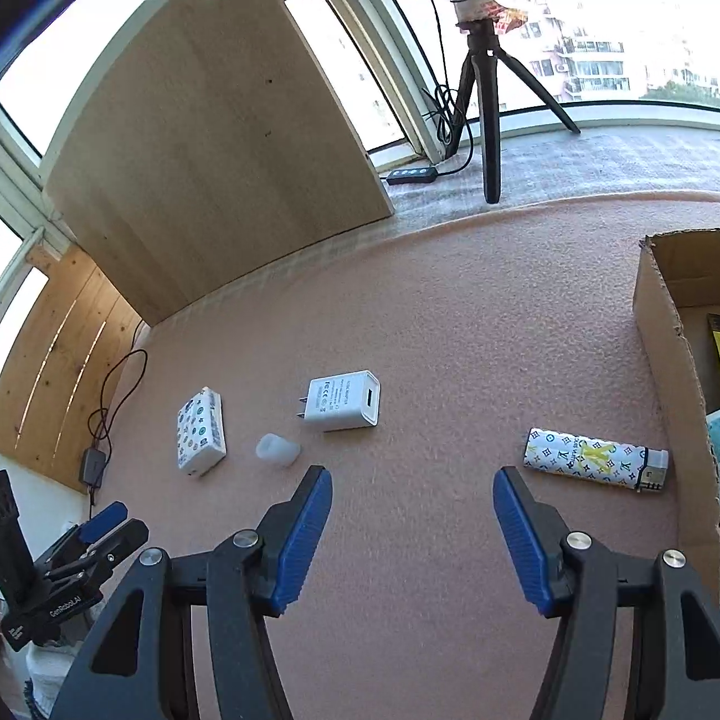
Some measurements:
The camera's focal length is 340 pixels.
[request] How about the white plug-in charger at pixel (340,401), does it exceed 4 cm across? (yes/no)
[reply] Yes
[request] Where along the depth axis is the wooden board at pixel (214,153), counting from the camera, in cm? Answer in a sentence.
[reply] The wooden board at pixel (214,153) sits 28.2 cm from the camera.
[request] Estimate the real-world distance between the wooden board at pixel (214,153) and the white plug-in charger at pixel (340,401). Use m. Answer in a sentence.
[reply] The estimated distance from the white plug-in charger at pixel (340,401) to the wooden board at pixel (214,153) is 0.341 m.
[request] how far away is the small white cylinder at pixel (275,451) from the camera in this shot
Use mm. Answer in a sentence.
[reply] From where the picture was taken, the small white cylinder at pixel (275,451) is about 229 mm away.
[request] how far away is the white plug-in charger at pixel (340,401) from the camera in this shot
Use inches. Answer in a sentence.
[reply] The white plug-in charger at pixel (340,401) sits 8.8 in from the camera.
